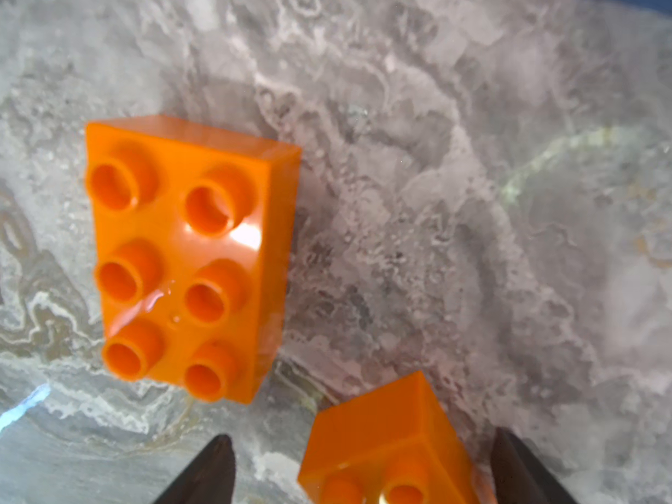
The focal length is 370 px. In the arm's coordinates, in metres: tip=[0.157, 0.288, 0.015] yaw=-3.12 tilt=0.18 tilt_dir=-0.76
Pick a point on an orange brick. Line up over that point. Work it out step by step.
Orange brick: pixel (394, 470)
Where the gripper would land: (362, 456)
Error right in the image ≈ 0.009 m
Error up in the image ≈ 0.015 m (measured parallel to the ground, though from here the point appears below the landing spot)
Image right, in the arm's axes = (cos(yaw), sin(yaw)) = (cos(-3.12), sin(-3.12)) = (-1.000, -0.022)
Image up, in the arm's axes = (-sin(yaw), cos(yaw)) = (0.022, -1.000)
Move = error right × image right + error up × image up = 0.009 × (-1.000, -0.022) + 0.015 × (0.022, -1.000) = (-0.009, -0.015) m
Target = tip + move = (0.157, 0.288) + (-0.009, -0.015) = (0.148, 0.273) m
Distance to move = √((-0.009)² + (-0.015)²) = 0.017 m
Lined up before the move (within 0.02 m)? 0.017 < 0.02, so yes
